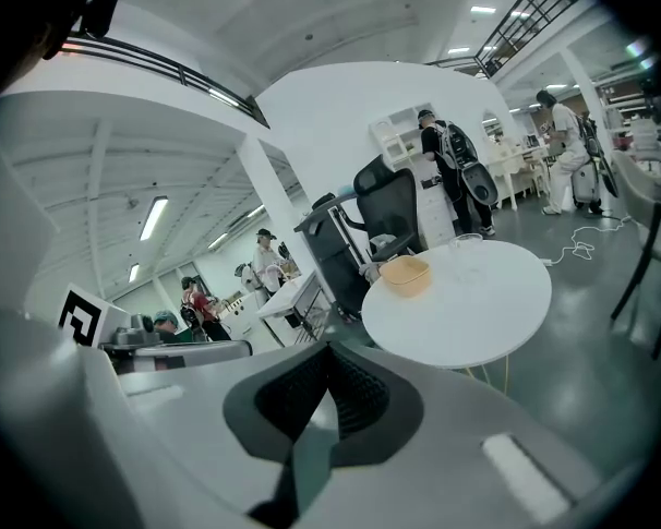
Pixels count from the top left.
Estimate how far from the lens pixel (231, 313) is. (Unit: metres)
Looks like 3.26 meters.

Tell me which of pixel (376, 208) and pixel (458, 191) sits nearer to the lens.
That would be pixel (376, 208).

How far would I have to move to get from pixel (331, 230) to pixel (464, 344) in a straight line in metres?
About 1.20 meters.

Is the camera more than 3 meters away from pixel (369, 192)? (yes/no)
no

How big is the depth gap between pixel (335, 324) and pixel (331, 230) in metres?
About 0.32 meters further away.

